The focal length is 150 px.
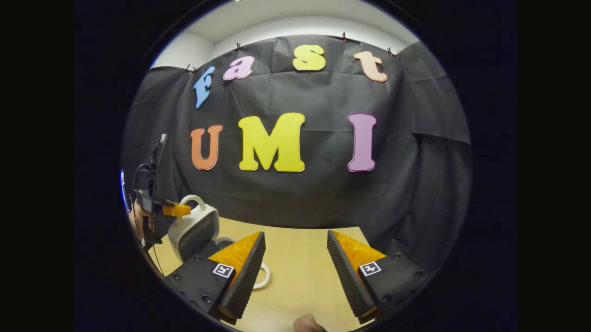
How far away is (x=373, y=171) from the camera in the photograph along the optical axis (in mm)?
699

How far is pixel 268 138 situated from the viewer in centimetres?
72.9

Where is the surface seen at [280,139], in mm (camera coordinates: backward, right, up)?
(-719, -63, 226)

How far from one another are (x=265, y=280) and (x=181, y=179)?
3.291ft

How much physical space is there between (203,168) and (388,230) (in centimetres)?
126.1

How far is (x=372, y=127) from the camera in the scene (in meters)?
0.64

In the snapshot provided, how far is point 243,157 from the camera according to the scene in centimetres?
77.0

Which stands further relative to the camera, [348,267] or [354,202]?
[354,202]

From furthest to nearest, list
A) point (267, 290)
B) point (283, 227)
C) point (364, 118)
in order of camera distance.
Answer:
point (283, 227), point (364, 118), point (267, 290)

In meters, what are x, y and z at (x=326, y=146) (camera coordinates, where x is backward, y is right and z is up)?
(-0.692, 0.158, 0.179)

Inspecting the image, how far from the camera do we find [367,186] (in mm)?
719

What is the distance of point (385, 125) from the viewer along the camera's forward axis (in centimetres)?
63.1

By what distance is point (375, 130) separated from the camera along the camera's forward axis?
0.65m

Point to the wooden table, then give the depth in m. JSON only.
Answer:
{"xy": [300, 271], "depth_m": 0.500}

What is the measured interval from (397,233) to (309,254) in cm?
68.8

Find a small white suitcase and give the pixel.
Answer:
[195, 230]

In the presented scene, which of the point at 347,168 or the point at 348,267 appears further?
the point at 347,168

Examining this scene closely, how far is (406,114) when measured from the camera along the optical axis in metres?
0.61

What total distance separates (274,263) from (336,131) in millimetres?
732
